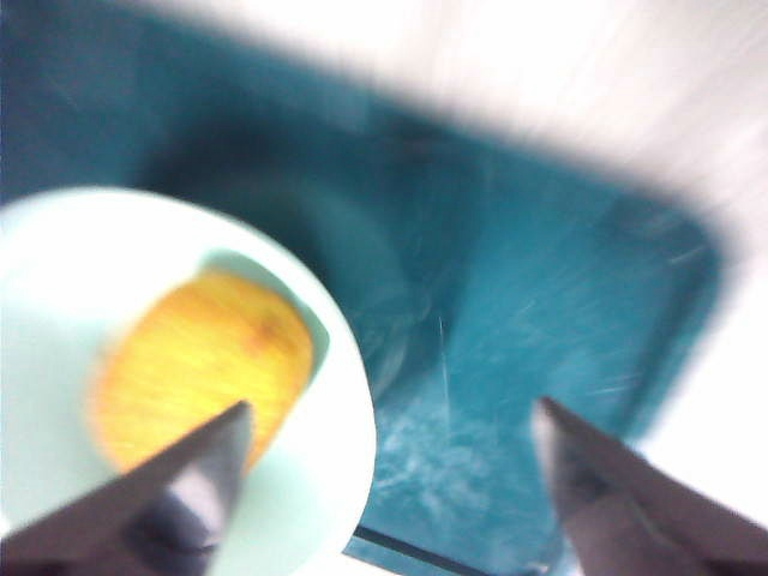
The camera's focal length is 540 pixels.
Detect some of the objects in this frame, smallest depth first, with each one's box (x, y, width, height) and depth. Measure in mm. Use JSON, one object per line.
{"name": "orange fruit", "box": [90, 271, 222, 199], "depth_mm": 152}
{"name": "blue tray", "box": [2, 0, 716, 575], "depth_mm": 181}
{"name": "white bowl", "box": [0, 188, 376, 388], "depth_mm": 187}

